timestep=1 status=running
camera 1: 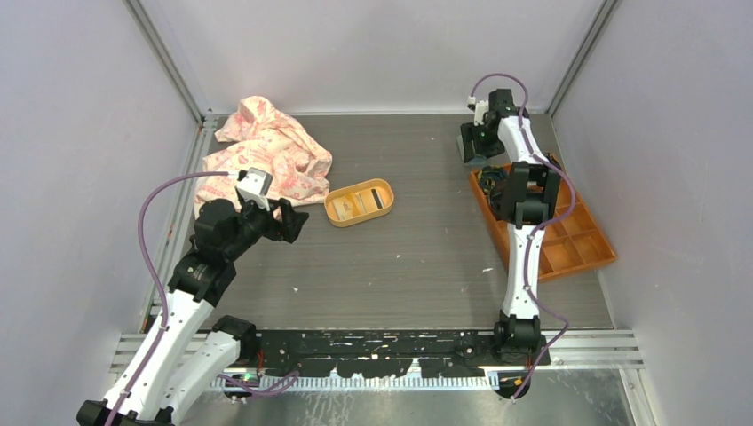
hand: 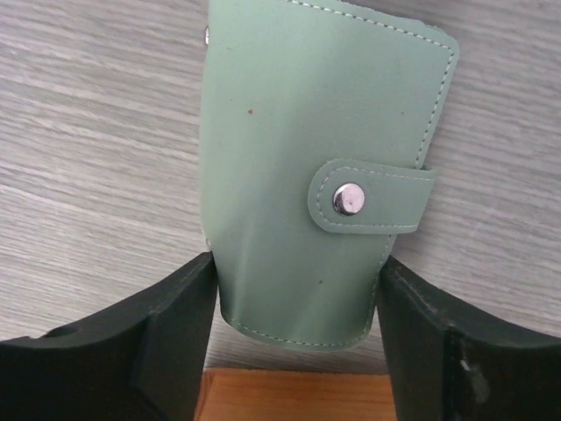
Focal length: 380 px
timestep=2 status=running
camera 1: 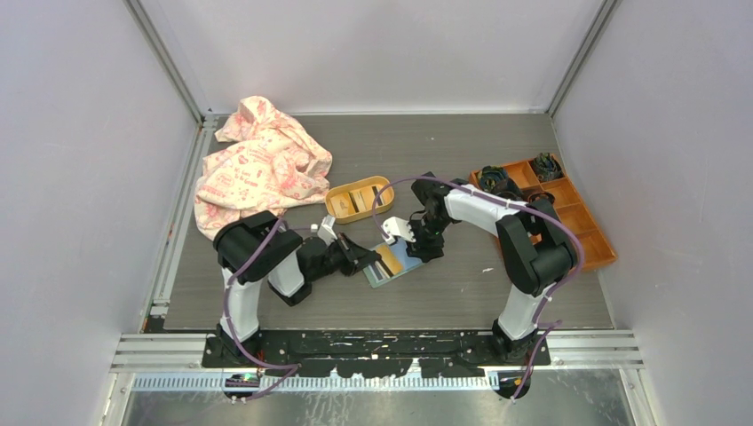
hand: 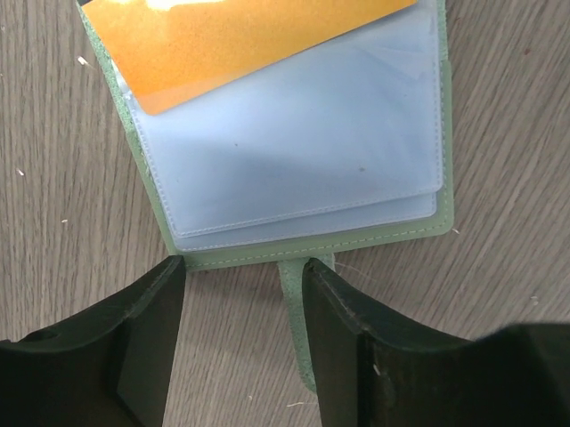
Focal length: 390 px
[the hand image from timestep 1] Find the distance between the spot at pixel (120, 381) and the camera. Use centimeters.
7.0 centimeters.
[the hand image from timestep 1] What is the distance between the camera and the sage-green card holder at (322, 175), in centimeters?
10.8 centimeters.
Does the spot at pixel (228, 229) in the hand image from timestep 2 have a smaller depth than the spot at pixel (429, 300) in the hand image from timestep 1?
No.
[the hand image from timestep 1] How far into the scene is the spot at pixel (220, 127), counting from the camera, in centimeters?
11.8 centimeters.
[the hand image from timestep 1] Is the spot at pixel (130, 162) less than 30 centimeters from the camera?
Yes.
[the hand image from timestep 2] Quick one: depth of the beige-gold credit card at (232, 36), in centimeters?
10.6 centimeters.
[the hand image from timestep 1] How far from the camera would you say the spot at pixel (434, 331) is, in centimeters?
8.1 centimeters.
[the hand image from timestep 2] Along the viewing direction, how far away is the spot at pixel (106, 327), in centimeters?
7.6 centimeters.
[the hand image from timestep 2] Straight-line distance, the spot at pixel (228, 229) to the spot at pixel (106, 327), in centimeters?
6.4 centimeters.
